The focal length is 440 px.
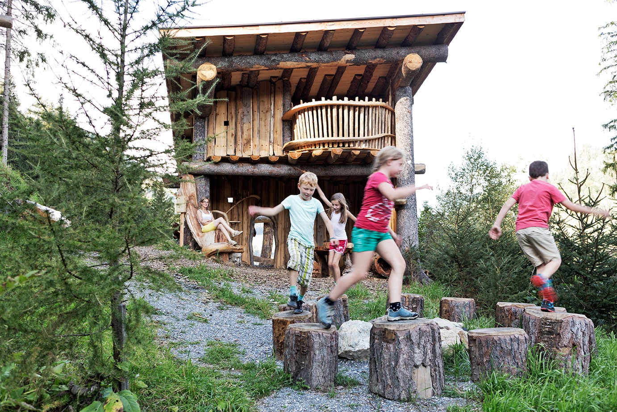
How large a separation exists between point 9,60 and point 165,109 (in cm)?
1345

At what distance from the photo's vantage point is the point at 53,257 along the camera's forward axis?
247cm

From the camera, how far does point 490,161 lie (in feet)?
72.6

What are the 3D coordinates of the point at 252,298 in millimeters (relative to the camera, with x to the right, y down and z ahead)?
(-894, 1471, 7000)

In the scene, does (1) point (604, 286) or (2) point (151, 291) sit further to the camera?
(2) point (151, 291)

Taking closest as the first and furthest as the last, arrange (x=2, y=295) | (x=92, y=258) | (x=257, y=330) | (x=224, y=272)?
1. (x=2, y=295)
2. (x=92, y=258)
3. (x=257, y=330)
4. (x=224, y=272)

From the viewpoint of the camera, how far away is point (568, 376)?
3541 mm

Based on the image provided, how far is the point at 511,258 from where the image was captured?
6.75m

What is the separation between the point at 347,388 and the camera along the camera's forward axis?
12.1 ft

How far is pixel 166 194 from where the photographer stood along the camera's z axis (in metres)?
3.11

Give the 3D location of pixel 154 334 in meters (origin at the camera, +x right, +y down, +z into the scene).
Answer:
(-1.64, 1.36, 4.67)

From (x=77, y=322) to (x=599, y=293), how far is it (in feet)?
18.8

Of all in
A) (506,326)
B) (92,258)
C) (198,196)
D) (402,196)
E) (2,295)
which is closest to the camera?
(2,295)

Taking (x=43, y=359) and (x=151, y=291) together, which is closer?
(x=43, y=359)

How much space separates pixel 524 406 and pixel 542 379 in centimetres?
62

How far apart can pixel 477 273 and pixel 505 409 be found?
4432 millimetres

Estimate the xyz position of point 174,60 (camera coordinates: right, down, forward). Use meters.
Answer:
(-0.93, -1.01, 3.06)

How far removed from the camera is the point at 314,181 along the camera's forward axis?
522 centimetres

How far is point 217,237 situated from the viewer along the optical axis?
35.7ft

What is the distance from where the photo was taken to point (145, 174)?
281 cm

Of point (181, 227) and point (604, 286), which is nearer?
point (604, 286)

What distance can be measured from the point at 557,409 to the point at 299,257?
290cm

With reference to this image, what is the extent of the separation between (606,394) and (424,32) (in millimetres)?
8384
